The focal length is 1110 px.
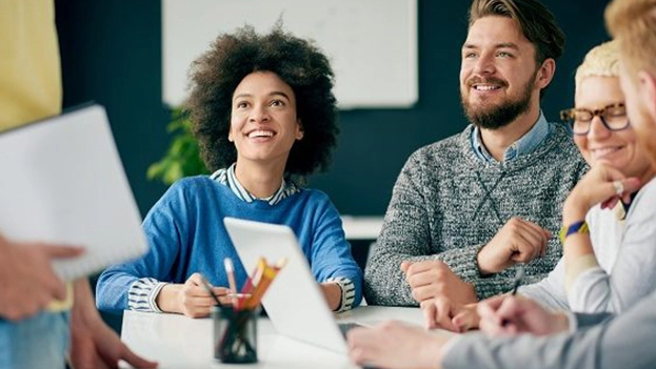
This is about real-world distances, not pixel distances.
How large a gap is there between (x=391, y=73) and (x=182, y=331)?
3979 mm

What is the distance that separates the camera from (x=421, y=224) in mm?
2934

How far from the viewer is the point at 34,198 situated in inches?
56.7

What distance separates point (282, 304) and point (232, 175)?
3.30 ft

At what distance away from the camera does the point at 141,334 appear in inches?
84.5

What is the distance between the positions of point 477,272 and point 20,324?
136cm

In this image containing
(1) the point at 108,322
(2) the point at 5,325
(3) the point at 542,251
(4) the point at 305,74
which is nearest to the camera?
(2) the point at 5,325

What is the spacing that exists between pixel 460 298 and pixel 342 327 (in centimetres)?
36

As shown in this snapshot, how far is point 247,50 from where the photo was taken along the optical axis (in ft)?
10.0

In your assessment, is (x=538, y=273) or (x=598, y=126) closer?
(x=598, y=126)

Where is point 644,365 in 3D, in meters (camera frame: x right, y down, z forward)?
(0.40, 0.23, 1.39)

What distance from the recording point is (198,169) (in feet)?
17.7

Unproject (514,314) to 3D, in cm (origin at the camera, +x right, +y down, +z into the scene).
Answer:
(28, 20, 169)

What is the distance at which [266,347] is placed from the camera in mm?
1979

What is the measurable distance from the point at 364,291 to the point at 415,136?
337 cm

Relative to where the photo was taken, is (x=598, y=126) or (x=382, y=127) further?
(x=382, y=127)

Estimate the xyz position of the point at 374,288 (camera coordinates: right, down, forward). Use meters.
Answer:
(0.11, 0.25, 2.71)

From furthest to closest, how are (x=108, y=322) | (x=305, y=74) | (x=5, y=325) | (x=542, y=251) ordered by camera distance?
(x=108, y=322) → (x=305, y=74) → (x=542, y=251) → (x=5, y=325)

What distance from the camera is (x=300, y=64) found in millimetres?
3060

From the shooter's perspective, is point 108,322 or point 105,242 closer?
point 105,242

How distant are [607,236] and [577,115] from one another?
0.26 metres

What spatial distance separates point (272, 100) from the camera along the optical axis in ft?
9.76

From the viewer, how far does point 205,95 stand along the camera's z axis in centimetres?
312
